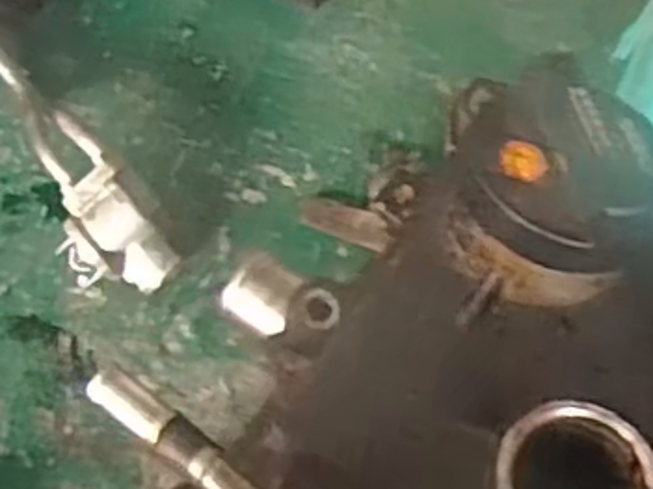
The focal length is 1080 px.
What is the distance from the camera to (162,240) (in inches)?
35.21

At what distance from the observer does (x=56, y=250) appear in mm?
890

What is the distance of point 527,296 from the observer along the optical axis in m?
0.286

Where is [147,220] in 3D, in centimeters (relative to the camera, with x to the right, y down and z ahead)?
(-14.9, -2.1, 88.4)

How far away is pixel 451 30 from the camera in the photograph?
1114mm

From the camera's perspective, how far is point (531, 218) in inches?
10.53

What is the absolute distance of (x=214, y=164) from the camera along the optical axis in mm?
973

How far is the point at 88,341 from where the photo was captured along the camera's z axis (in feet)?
2.868

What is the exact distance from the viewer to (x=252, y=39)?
3.464ft

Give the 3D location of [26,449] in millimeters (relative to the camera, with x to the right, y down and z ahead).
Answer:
(-233, 157, 827)

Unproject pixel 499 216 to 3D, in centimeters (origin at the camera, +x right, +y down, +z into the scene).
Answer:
(4.1, -0.7, 27.0)

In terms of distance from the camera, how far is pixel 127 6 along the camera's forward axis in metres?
1.062
